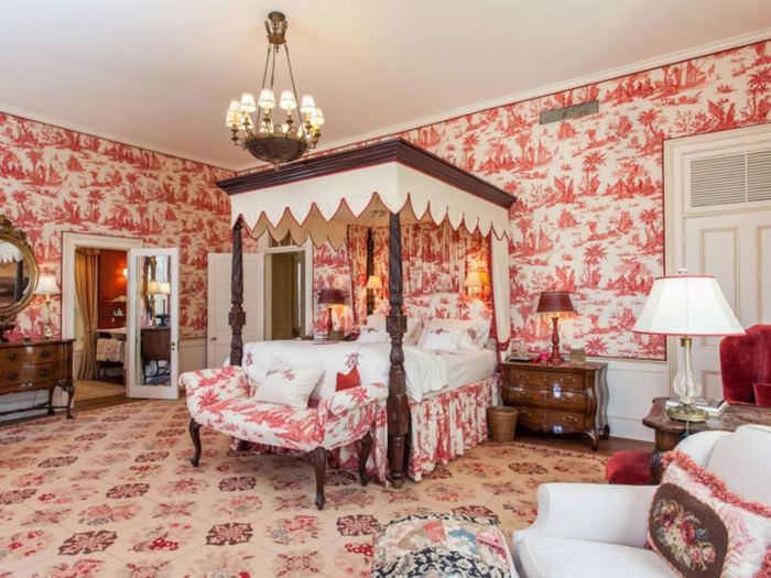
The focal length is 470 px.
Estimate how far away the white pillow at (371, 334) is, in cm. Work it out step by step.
Opposite edges: (359, 334), (387, 337)
Physical size: about 31.7 cm
Apparent size = sqrt((387 - 359)^2 + (337 - 334)^2) = 28 px
Depth = focal length * physical size / apparent size = 470 * 31.7 / 28 = 532.1 cm
